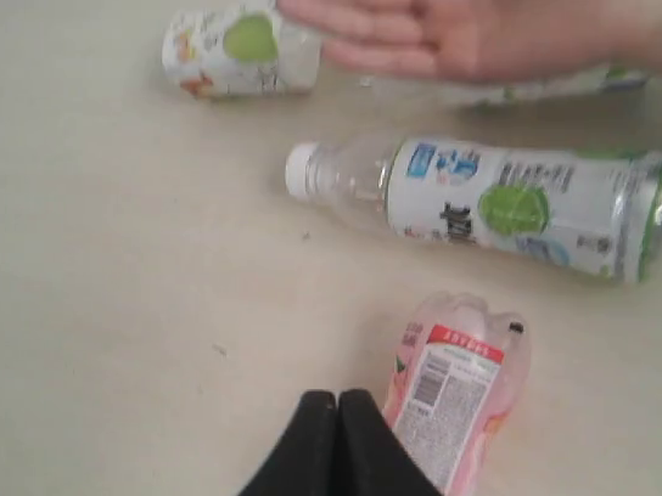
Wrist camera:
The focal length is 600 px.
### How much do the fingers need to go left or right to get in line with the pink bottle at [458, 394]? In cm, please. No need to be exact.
6 centimeters to the right

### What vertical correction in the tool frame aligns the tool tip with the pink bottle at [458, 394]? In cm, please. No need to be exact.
8 centimeters down

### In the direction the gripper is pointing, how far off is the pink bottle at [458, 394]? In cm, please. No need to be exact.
15 centimeters

